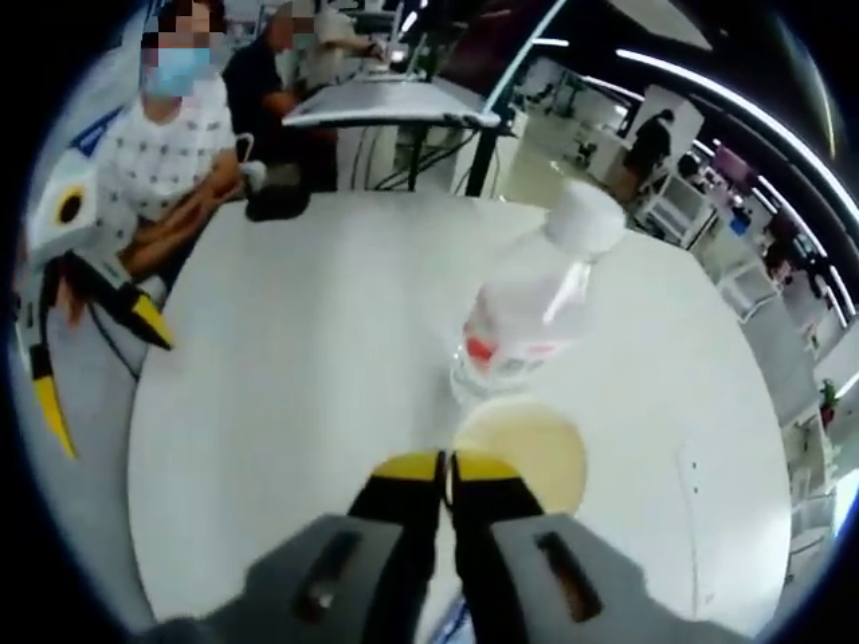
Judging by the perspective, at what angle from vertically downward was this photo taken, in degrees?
38 degrees
